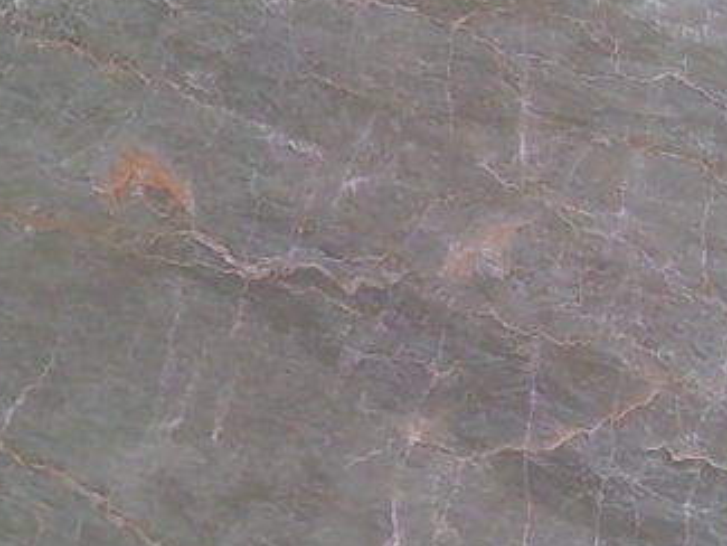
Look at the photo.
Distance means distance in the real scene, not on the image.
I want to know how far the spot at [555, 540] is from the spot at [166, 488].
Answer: Roughly 8.1 cm.
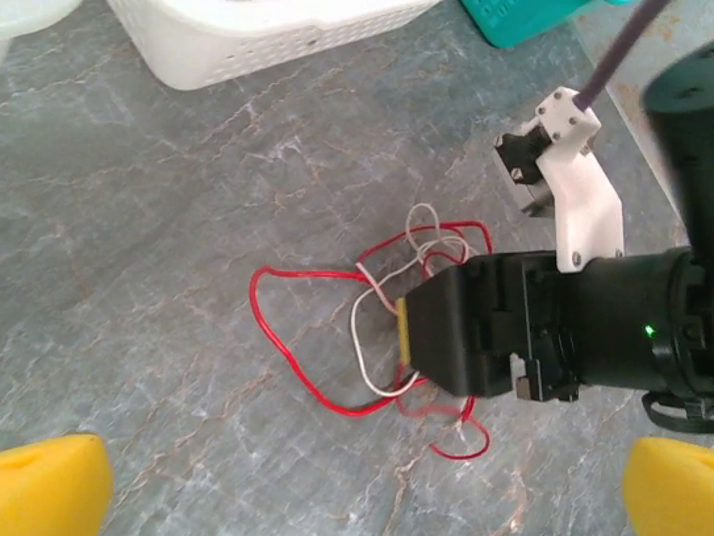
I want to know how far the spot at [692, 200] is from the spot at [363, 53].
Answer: Roughly 26.0 cm.
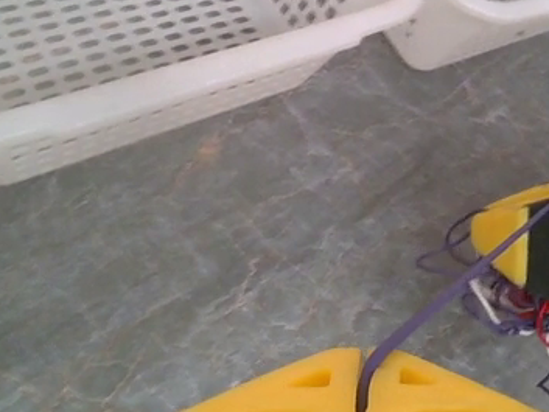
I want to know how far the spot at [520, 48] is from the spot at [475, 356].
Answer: Roughly 25.3 cm.
